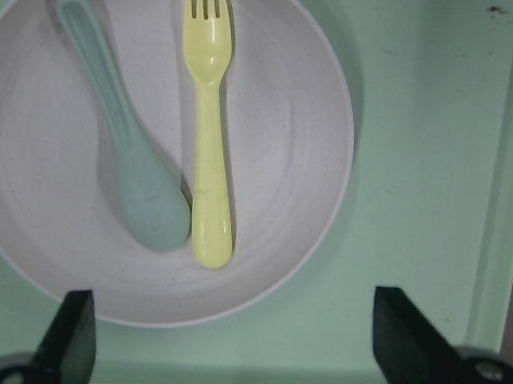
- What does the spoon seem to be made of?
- It seems to be made of plastic.
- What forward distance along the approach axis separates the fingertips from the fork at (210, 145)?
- About 112 millimeters
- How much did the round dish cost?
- I can't tell the price of the dish from a photo.
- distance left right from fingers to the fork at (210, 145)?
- 4 millimeters to the left
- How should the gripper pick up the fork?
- Grasp it gently across the middle of its handle, keeping clear of the spoon beside it.
